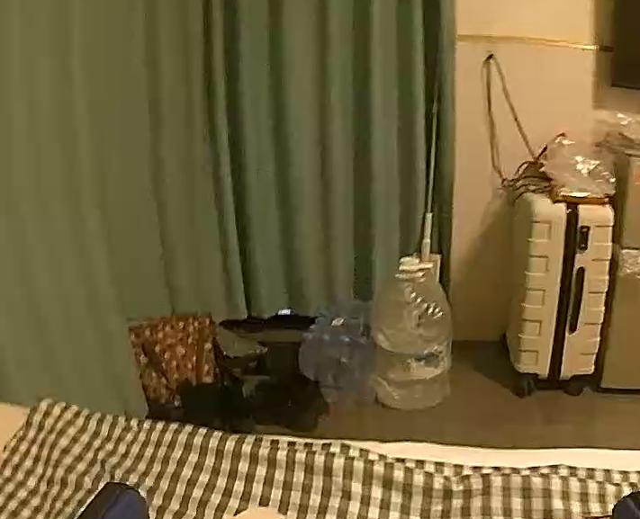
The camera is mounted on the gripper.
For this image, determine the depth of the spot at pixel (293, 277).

223.9 cm

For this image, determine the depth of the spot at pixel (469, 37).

180.3 cm

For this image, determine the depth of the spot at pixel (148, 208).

172.8 cm

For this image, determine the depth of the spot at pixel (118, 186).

156.0 cm

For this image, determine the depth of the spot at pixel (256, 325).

227.5 cm

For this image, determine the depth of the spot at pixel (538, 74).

176.9 cm

